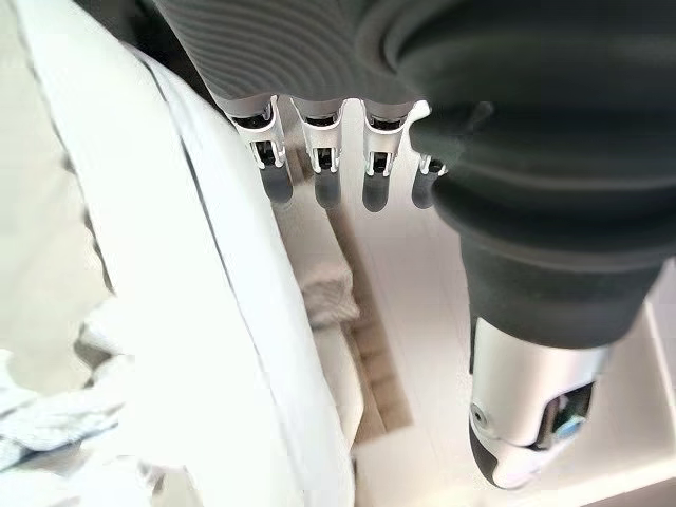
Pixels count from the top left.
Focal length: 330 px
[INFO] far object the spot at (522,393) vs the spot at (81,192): the spot at (81,192)
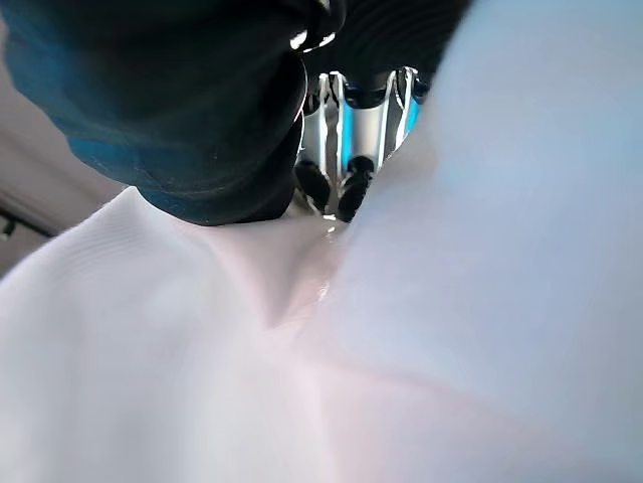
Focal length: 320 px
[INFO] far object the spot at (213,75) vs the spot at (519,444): the spot at (519,444)
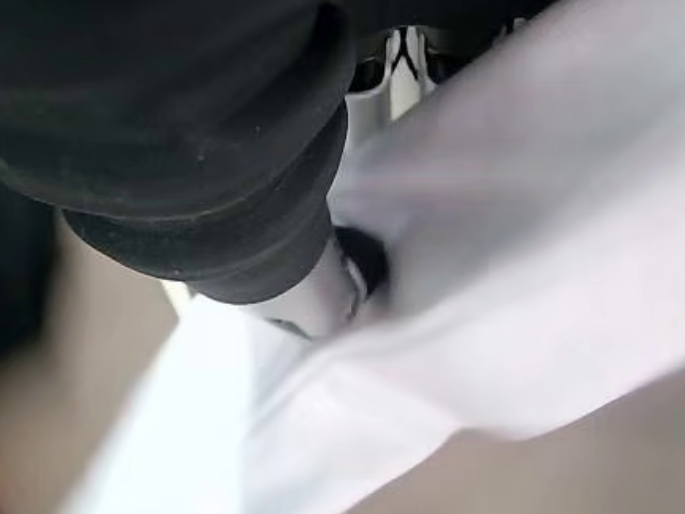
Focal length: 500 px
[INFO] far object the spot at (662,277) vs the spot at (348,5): the spot at (662,277)
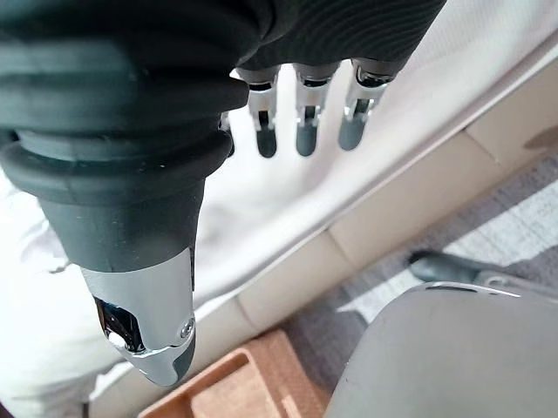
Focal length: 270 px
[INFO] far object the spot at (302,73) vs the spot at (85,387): the spot at (85,387)
